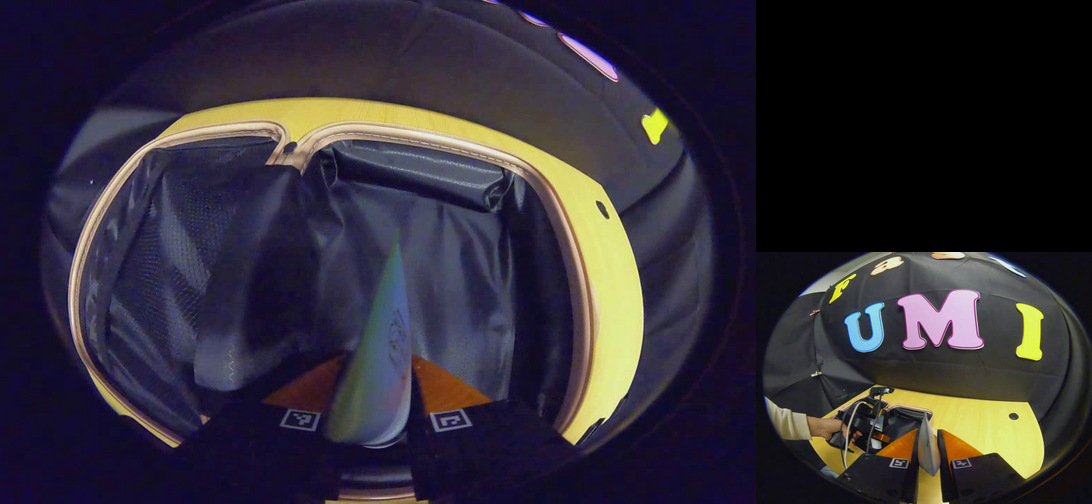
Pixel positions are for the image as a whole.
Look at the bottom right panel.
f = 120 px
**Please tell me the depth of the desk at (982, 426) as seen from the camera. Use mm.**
388 millimeters

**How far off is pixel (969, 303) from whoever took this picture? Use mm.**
323 millimeters

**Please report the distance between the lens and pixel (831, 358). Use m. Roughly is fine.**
0.60 meters

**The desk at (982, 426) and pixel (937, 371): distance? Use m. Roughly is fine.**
0.36 meters

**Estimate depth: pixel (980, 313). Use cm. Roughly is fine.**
33 centimeters

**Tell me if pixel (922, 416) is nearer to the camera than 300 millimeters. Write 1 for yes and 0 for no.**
0

